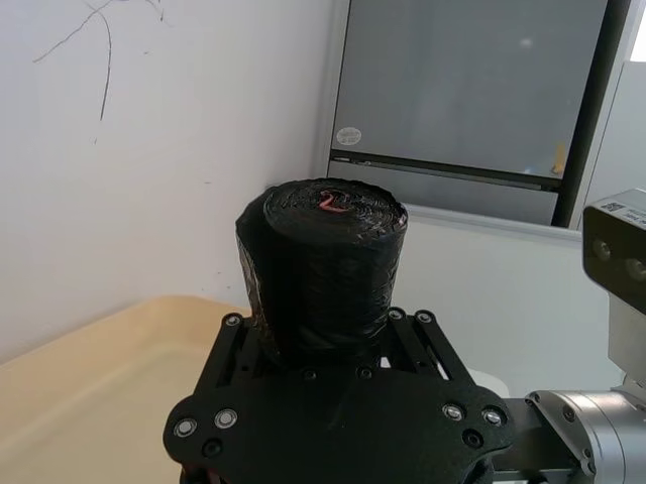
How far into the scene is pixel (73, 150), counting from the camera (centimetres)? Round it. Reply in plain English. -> The camera is separated from pixel (73, 150) by 41 cm.
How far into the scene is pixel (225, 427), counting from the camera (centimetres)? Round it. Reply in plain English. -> The camera is separated from pixel (225, 427) by 10 cm.
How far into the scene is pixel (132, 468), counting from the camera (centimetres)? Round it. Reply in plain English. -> The camera is separated from pixel (132, 468) by 36 cm.
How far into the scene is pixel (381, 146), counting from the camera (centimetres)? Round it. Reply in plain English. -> The camera is separated from pixel (381, 146) by 106 cm.
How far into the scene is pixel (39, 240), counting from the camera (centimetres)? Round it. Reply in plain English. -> The camera is separated from pixel (39, 240) by 39 cm.
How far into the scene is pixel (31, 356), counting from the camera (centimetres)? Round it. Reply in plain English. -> The camera is separated from pixel (31, 356) by 37 cm.
